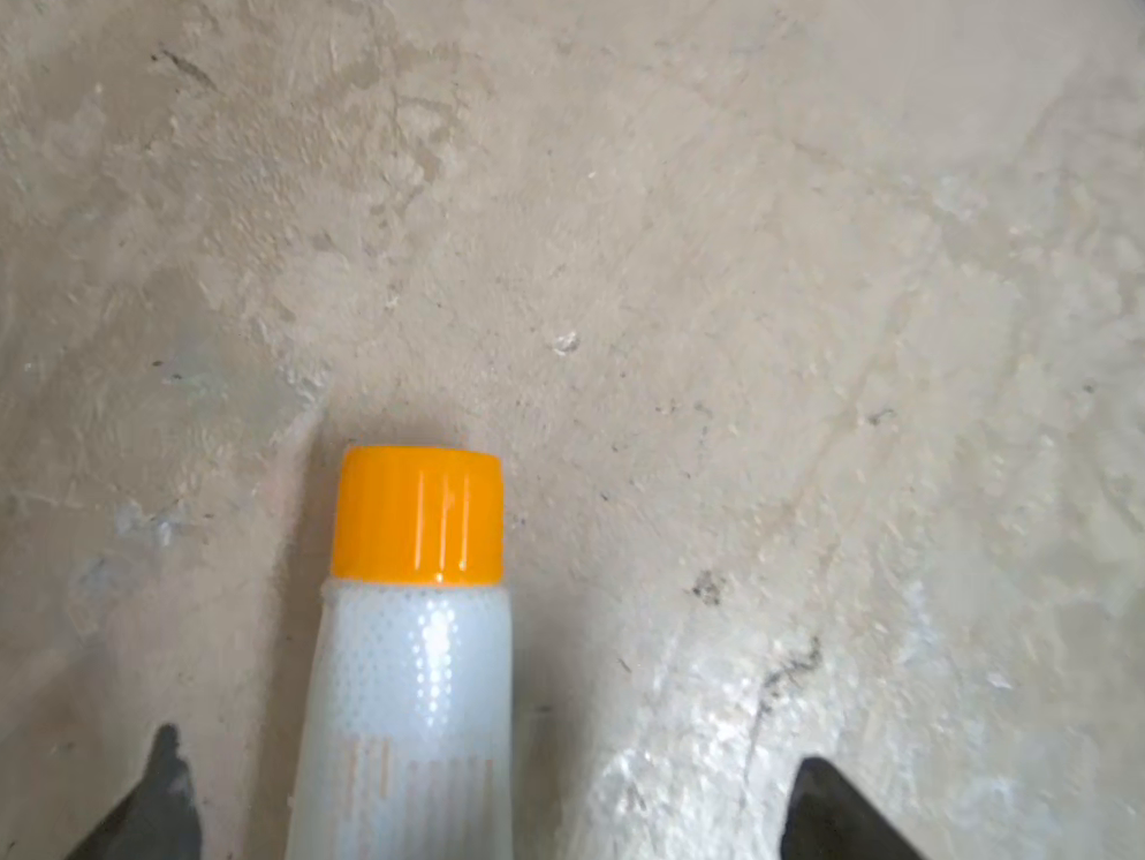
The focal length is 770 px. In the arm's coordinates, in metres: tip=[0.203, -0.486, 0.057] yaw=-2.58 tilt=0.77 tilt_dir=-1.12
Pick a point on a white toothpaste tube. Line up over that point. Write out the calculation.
White toothpaste tube: pixel (403, 769)
Going straight down, the gripper lands at: (490, 780)
Error right in the picture ≈ -0.013 m
Error up in the picture ≈ 0.002 m
Picture right, in the arm's axes = (cos(yaw), sin(yaw)) = (cos(-2.58), sin(-2.58)) = (-0.846, -0.533)
Picture up, in the arm's axes = (-sin(yaw), cos(yaw)) = (0.533, -0.846)
Move = error right * picture right + error up * picture up = -0.013 * (-0.846, -0.533) + 0.002 * (0.533, -0.846) = (0.012, 0.005) m
Goal = tip + move = (0.203, -0.486) + (0.012, 0.005) = (0.215, -0.481) m
Distance to move = sqrt(0.012^2 + 0.005^2) = 0.013 m
Already lined up (within 0.02 m)? 0.013 < 0.02, so yes
